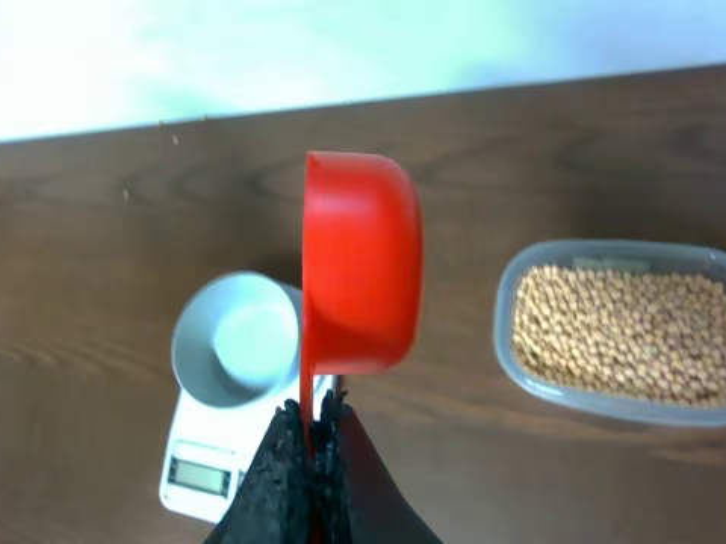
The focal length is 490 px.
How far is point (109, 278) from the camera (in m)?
0.613
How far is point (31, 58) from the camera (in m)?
0.608
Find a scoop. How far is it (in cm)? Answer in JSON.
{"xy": [362, 216], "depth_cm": 10.0}
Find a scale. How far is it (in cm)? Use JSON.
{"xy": [215, 435], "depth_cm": 45.3}
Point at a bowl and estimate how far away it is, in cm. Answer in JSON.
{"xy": [628, 256], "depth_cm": 34.8}
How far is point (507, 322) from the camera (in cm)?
35.7
